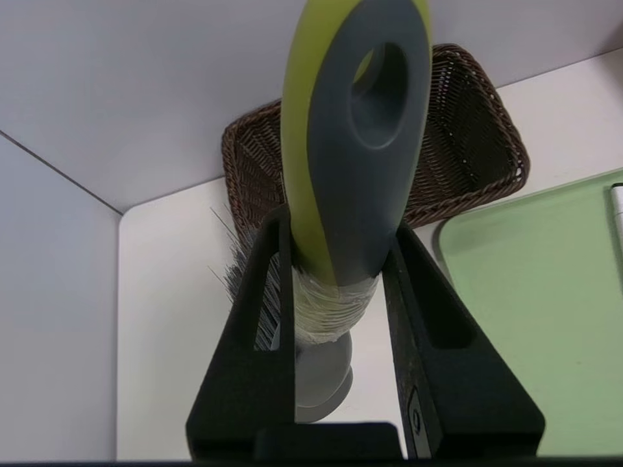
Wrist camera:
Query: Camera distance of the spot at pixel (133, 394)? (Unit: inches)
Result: 20.2 in
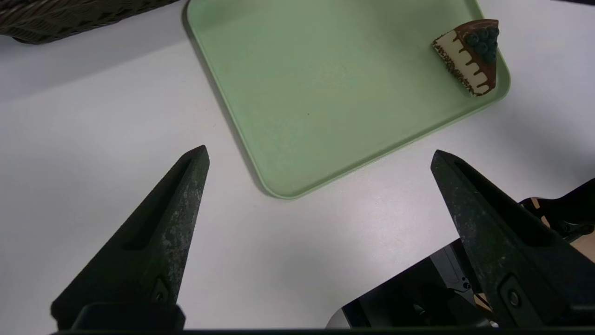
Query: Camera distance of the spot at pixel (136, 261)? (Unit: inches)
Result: 2.8 in
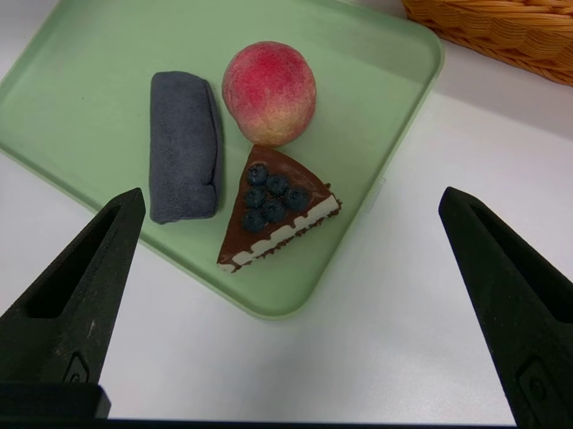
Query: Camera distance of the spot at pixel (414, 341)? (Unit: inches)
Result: 10.8 in
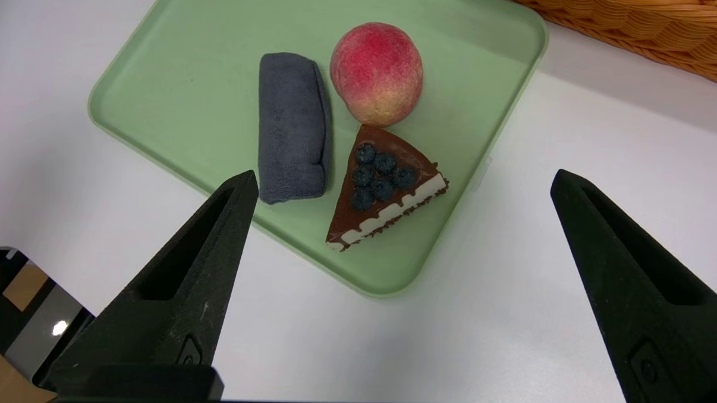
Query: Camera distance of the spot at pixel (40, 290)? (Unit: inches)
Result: 19.1 in
